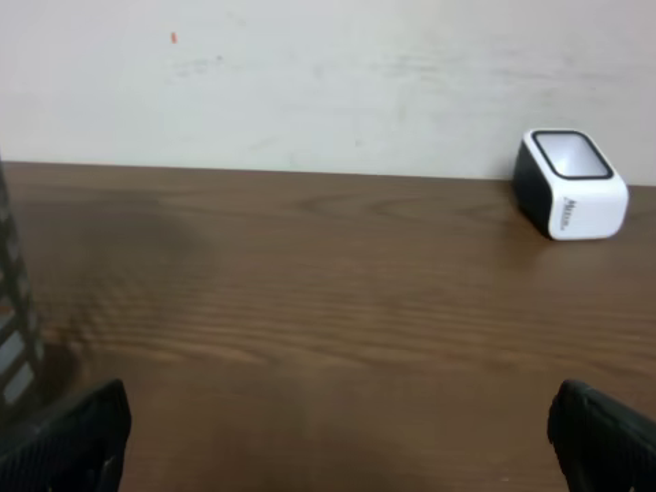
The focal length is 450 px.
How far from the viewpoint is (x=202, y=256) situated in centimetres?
42.9

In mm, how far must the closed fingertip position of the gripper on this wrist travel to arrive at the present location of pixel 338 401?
210

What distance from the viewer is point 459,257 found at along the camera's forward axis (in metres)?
0.443

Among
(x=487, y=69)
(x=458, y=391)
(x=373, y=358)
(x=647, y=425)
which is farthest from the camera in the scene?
(x=487, y=69)

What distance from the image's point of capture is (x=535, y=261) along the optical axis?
1.445 ft

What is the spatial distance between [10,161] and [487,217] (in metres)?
0.626

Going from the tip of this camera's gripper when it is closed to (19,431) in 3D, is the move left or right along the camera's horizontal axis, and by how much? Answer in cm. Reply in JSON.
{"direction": "left", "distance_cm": 5.1}

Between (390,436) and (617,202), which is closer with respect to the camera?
(390,436)

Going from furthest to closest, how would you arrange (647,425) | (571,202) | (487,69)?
1. (487,69)
2. (571,202)
3. (647,425)

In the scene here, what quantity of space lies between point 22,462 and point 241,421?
0.732 feet

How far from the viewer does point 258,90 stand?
54.9 centimetres

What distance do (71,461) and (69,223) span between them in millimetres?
457

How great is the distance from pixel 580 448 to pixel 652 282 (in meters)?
0.428

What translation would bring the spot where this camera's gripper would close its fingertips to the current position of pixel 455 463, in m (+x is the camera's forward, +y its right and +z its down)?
(0.164, 0.075, 0.095)

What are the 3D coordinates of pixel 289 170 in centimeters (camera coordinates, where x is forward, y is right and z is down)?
(60.5, -5.3, -10.3)

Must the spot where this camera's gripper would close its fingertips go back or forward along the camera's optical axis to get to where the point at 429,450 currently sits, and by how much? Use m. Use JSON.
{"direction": "forward", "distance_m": 0.171}

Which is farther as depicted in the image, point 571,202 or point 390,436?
point 571,202

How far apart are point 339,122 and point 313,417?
0.392m

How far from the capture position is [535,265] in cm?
43.6

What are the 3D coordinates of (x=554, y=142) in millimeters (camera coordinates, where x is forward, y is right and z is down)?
(494, 256, -117)

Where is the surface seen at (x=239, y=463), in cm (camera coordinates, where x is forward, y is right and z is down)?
(25.6, -5.1, 12.6)

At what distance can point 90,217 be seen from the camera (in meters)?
0.482

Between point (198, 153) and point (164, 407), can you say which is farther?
point (198, 153)

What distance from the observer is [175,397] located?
0.292 meters

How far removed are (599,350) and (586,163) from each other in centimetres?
22.4

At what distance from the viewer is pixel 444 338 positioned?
1.137 ft

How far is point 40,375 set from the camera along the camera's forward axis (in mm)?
255
